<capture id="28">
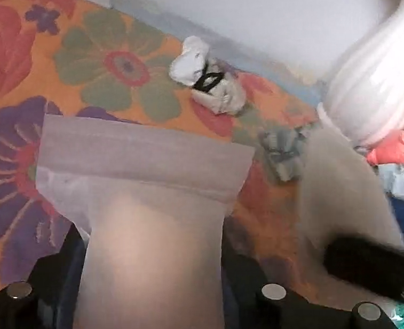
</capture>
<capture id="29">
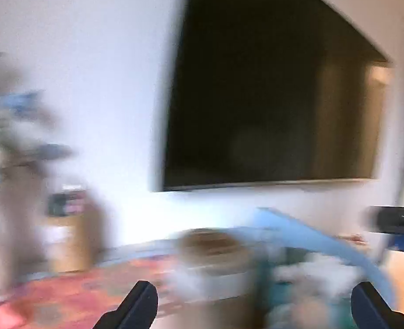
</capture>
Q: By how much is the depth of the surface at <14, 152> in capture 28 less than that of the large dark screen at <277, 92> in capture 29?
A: 18.0 in
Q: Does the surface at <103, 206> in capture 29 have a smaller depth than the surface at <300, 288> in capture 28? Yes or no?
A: No
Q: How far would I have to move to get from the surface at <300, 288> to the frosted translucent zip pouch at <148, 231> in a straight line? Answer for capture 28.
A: Around 4.3 in
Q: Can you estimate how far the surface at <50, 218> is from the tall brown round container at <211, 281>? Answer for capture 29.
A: Around 14.4 in
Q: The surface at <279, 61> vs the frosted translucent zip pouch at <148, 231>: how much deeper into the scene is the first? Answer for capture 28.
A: Around 10.2 in
